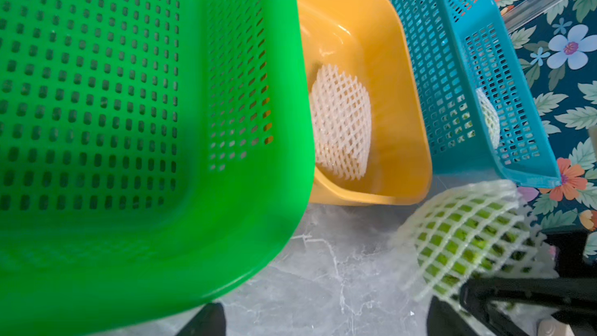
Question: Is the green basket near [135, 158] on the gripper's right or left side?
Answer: Aligning the TCP with the green basket near [135, 158] requires a shift to the left.

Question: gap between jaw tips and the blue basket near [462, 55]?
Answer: Measured from the fingertips, the blue basket near [462, 55] is 30.9 centimeters away.

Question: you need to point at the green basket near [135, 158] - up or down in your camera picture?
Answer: To point right at the green basket near [135, 158], the image-frame shift for the gripper is up.

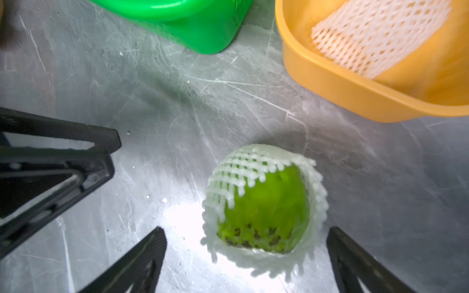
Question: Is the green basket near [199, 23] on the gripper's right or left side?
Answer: Aligning the TCP with the green basket near [199, 23] requires a shift to the left.

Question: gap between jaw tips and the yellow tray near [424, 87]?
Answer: Measured from the fingertips, the yellow tray near [424, 87] is 20.9 centimeters away.

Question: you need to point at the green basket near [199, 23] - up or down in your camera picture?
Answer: To point right at the green basket near [199, 23], the image-frame shift for the gripper is up.

